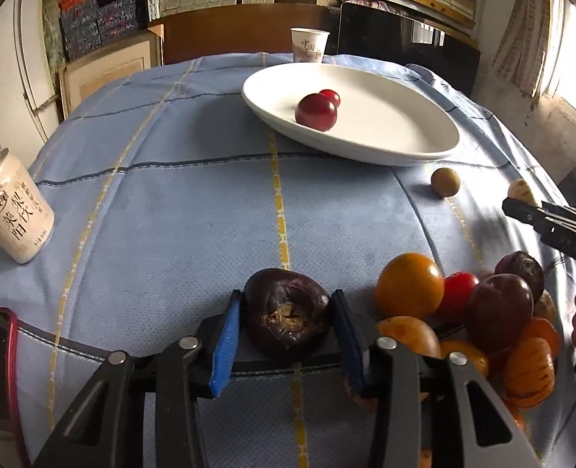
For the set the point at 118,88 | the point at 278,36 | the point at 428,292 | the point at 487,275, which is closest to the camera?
the point at 428,292

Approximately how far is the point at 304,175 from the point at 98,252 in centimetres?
17.3

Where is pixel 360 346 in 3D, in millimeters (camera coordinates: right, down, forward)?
(24, 38, 74)

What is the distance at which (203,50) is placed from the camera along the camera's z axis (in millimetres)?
905

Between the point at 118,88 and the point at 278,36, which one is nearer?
the point at 118,88

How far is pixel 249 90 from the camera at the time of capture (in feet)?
0.739

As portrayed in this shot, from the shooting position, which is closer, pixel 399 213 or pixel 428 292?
pixel 428 292

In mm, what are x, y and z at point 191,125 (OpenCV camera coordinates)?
(-107, -121, 240)

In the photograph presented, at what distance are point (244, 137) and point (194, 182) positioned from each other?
7.4 cm

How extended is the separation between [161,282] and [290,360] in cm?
8.8

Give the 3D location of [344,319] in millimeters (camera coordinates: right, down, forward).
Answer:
(23, 34, 93)

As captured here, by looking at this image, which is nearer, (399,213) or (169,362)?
(169,362)

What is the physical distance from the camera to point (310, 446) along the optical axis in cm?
8.4

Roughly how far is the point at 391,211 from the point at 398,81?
1.445 ft

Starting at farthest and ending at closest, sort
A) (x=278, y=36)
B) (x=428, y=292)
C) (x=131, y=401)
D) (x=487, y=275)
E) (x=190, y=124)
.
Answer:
(x=278, y=36) > (x=190, y=124) > (x=487, y=275) > (x=428, y=292) > (x=131, y=401)

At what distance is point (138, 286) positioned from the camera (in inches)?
5.09

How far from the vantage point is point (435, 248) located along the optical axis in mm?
158

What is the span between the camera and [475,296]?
0.092 m

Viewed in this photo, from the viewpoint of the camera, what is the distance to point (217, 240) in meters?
0.153

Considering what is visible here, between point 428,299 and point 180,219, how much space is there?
0.532 ft

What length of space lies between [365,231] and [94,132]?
363mm

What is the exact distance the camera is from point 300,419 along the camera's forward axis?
93 millimetres

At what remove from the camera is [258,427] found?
9.0cm
